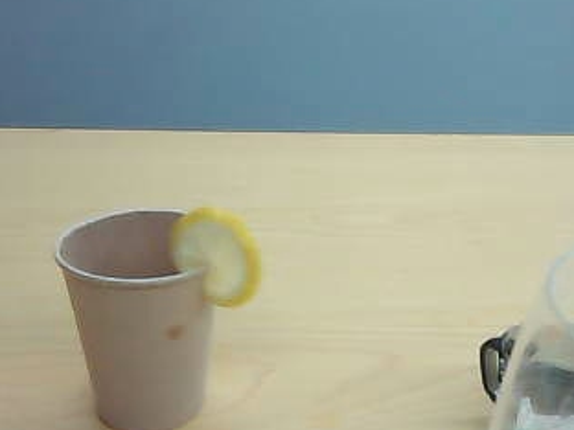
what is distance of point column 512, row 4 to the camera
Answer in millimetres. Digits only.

1787

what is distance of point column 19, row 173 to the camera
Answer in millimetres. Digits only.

707

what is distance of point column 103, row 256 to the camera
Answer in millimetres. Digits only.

431

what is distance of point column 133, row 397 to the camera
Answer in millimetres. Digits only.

414

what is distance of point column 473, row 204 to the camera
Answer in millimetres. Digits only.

678

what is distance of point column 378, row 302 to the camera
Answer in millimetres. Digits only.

538

